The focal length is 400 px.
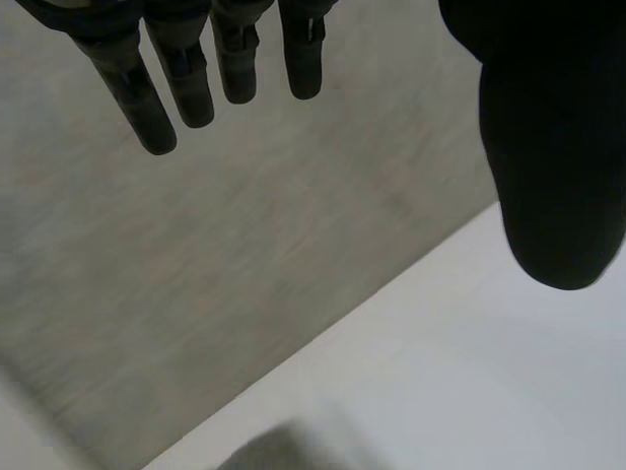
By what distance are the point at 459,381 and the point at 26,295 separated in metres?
0.530

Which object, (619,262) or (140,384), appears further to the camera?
(140,384)

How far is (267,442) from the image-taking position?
1.485 feet

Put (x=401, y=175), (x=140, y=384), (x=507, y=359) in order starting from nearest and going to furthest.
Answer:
(x=507, y=359)
(x=140, y=384)
(x=401, y=175)

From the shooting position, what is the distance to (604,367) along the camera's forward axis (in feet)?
0.991

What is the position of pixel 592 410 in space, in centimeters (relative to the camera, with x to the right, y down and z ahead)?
(19.9, 12.5, 28.0)

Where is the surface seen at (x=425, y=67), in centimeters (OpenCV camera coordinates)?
(18.6, -27.7, 65.7)

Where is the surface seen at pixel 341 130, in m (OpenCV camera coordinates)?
(0.044, -0.163, 0.622)

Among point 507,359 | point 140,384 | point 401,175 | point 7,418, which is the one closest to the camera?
point 507,359

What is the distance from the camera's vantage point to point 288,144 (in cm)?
59.9

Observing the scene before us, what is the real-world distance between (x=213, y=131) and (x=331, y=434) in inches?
16.46

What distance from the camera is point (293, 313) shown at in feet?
2.036

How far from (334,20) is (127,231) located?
43.5 centimetres

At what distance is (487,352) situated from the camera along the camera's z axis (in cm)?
38.4

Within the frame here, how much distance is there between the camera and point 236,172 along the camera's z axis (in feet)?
1.899

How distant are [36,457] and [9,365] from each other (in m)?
0.129

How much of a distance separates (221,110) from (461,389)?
0.461 metres

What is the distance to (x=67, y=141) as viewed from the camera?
0.512 meters

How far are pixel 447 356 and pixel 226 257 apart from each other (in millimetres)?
331

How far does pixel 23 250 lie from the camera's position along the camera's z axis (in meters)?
0.506

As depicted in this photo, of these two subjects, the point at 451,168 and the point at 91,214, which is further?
the point at 451,168

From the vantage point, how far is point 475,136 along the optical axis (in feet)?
2.281

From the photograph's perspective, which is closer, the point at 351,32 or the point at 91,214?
the point at 91,214
